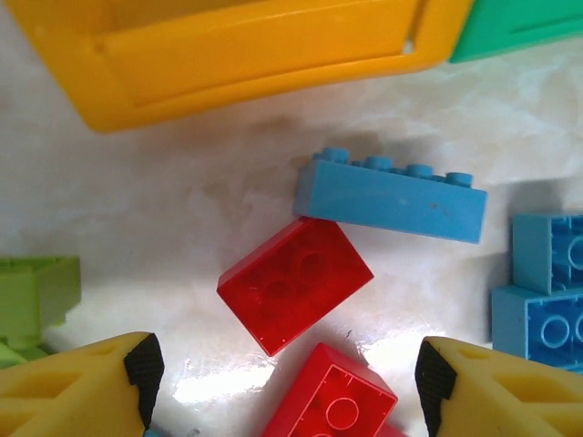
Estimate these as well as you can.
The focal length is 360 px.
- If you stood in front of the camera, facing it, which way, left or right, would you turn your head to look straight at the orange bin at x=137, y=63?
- right
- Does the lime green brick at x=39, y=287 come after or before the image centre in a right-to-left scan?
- after
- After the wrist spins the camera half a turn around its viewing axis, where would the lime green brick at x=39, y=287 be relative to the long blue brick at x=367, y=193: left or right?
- right
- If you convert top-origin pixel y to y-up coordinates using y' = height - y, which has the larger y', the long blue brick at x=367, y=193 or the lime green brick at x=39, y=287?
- the long blue brick
